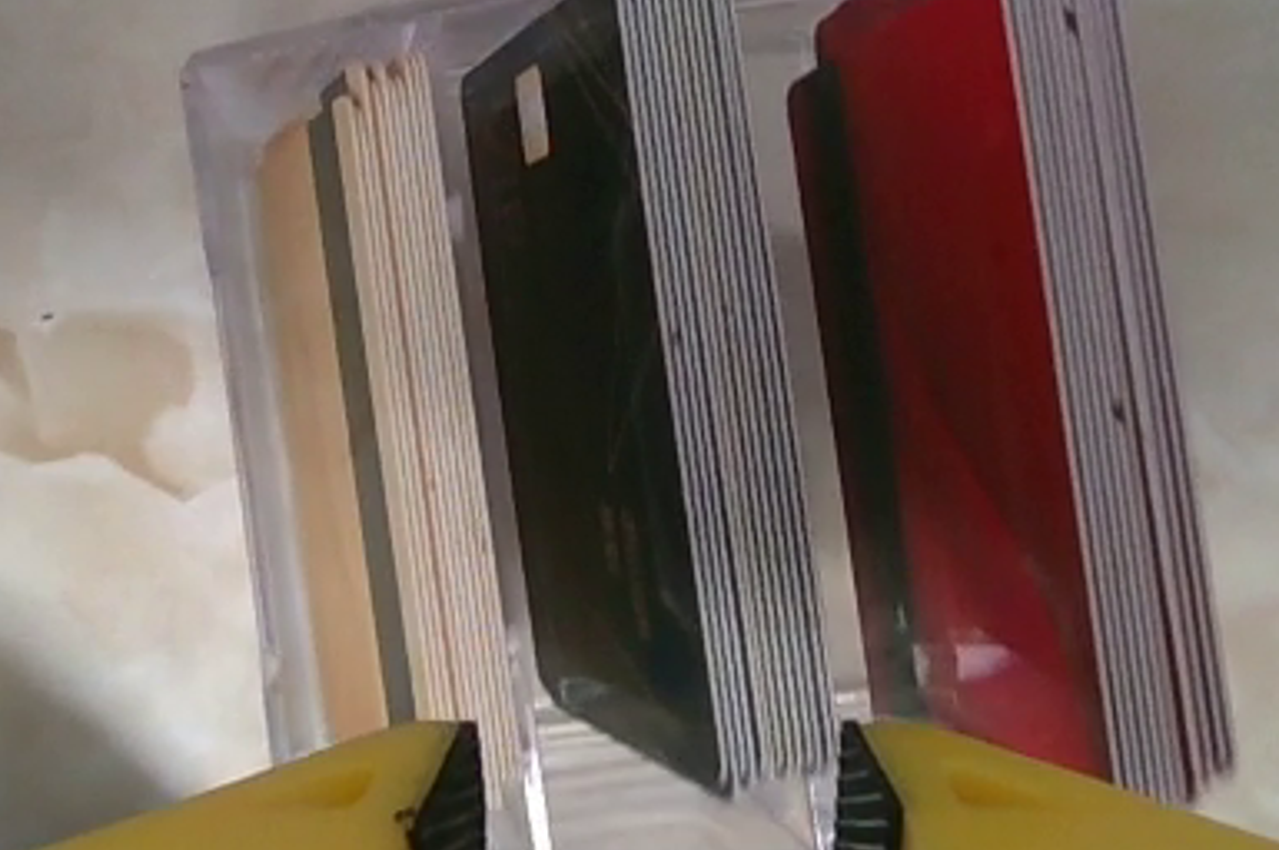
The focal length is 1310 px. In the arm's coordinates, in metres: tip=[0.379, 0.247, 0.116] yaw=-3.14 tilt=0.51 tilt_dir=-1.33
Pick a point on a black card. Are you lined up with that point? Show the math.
Black card: at (546, 104)
Where the gripper would land: (711, 656)
Offset right in the picture: about -0.019 m
Offset up in the picture: about 0.059 m
Picture right, in the arm's axes = (cos(yaw), sin(yaw)) = (cos(-3.14), sin(-3.14)) = (-1.000, -0.002)
Picture up, in the arm's axes = (-sin(yaw), cos(yaw)) = (0.002, -1.000)
Move = offset right * picture right + offset up * picture up = -0.019 * (-1.000, -0.002) + 0.059 * (0.002, -1.000) = (0.019, -0.059) m
Goal = tip + move = (0.379, 0.247) + (0.019, -0.059) = (0.398, 0.188) m
Distance to move = sqrt(0.019^2 + (-0.059)^2) = 0.062 m
Lined up (within 0.02 m)? 0.062 >= 0.02, so no
